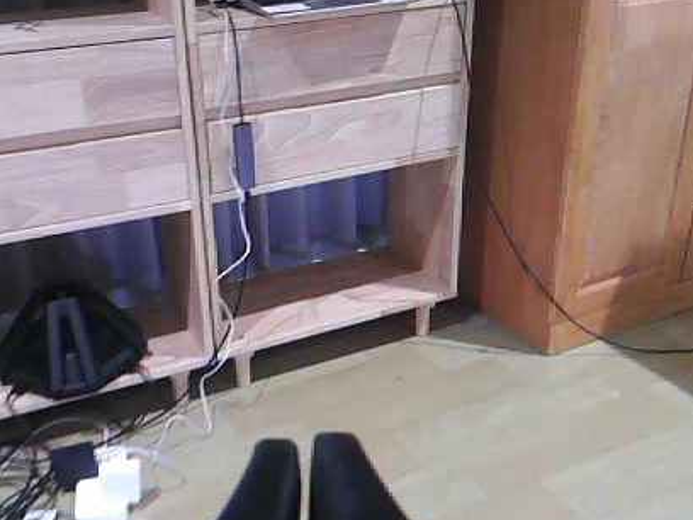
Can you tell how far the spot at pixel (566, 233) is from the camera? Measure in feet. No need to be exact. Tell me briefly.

It's about 6 feet away.

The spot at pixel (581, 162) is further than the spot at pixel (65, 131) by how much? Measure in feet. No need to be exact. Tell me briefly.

About 1 foot further away.

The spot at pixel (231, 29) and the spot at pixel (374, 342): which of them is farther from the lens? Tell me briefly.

That's the spot at pixel (374, 342).

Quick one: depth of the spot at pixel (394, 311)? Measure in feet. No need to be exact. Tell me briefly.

Maybe 6 feet.

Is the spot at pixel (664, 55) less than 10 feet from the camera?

yes

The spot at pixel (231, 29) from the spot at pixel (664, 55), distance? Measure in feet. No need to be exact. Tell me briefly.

About 3 feet apart.

